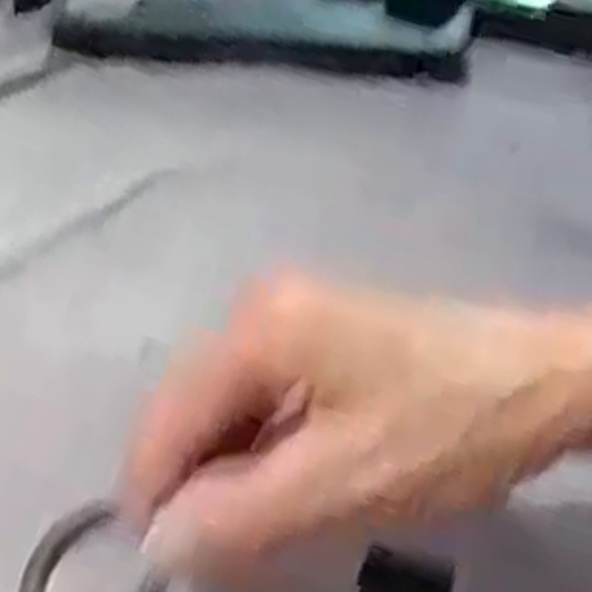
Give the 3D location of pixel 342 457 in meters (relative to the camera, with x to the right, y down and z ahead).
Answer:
(0.011, 0.038, 0.297)

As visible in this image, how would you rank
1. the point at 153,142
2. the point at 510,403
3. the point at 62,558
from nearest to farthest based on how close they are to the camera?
the point at 510,403 → the point at 62,558 → the point at 153,142

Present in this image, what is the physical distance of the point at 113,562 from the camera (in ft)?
1.20

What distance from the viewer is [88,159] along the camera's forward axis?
51.6 centimetres

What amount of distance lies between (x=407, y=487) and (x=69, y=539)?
126 millimetres

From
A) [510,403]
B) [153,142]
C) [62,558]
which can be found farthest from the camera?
[153,142]

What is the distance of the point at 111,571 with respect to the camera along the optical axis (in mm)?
366

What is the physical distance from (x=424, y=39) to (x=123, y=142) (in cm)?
14.5

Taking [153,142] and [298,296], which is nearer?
[298,296]

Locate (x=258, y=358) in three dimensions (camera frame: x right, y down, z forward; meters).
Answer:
(-0.009, 0.015, 0.310)

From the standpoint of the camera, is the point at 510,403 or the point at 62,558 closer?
the point at 510,403

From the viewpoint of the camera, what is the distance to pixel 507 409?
29.4 cm

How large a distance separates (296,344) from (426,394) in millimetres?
34

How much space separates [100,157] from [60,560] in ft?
0.65

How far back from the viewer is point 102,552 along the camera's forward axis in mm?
370

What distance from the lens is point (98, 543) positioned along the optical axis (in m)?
0.37

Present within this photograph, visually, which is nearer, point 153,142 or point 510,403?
point 510,403

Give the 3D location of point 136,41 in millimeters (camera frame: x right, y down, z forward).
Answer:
(-75, -121, 574)

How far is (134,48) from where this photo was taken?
576 mm

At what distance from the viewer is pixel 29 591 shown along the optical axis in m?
0.37

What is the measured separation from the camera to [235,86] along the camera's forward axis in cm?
55.3

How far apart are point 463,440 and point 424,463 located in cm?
1.0

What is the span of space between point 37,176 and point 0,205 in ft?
0.07
